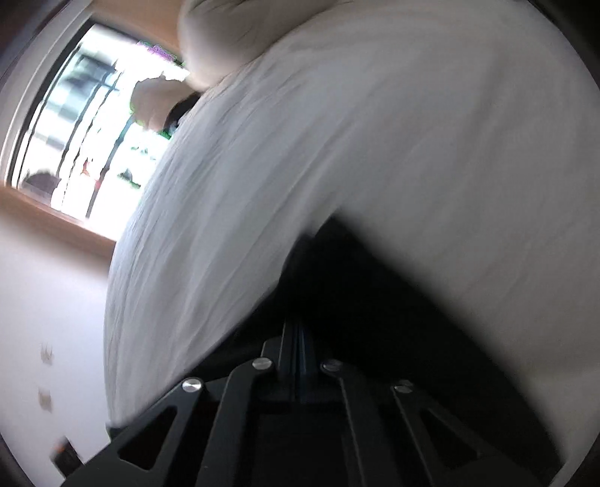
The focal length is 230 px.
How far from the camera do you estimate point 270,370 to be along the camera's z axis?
76 millimetres

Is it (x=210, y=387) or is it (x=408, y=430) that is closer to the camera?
(x=408, y=430)

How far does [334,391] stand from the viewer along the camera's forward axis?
6.8 centimetres

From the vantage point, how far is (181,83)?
125.8 cm

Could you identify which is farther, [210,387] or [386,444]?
[210,387]

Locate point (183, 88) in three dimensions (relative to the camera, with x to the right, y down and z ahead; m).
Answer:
(-0.904, -1.322, 1.277)

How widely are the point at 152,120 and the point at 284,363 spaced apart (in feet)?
6.768

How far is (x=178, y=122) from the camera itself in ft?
4.790

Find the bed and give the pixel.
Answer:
[375, 149]

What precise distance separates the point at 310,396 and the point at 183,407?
0.042m

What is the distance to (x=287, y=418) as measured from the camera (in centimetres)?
6.4

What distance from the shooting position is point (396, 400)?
0.201 feet

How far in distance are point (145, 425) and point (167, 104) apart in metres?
2.017

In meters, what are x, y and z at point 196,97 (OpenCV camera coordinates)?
(-0.814, -1.268, 1.380)

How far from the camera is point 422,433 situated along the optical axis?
0.044 m

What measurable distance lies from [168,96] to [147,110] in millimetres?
210

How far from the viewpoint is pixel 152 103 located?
1.240 m

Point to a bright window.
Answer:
[86,124]
